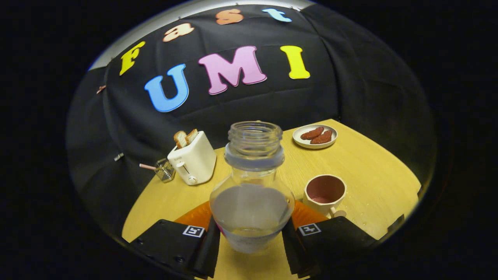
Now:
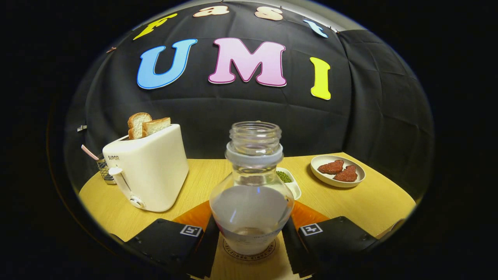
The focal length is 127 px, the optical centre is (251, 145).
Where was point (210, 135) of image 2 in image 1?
[225, 129]
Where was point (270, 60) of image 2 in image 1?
[247, 63]
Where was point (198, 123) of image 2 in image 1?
[214, 124]
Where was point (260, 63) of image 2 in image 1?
[240, 68]
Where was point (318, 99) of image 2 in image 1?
[299, 80]
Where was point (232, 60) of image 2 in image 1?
[219, 73]
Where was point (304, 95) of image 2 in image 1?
[284, 81]
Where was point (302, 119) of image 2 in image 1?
[289, 101]
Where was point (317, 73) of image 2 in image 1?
[291, 59]
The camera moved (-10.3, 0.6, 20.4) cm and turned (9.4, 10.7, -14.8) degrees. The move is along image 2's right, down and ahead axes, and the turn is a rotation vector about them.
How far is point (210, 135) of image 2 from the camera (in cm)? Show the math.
In image 1: (225, 129)
Lens distortion: small
With the camera's turn undone = (225, 129) rotated by (-9.4, -10.7, 14.8) degrees = (202, 140)
Disparity in x = 202 − 210 = -8 px, too small to triangulate
Estimated depth ≈ 51.6 cm
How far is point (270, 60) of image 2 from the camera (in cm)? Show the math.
In image 1: (247, 63)
Lens distortion: too large to triangulate
Estimated depth ≈ 46.2 cm
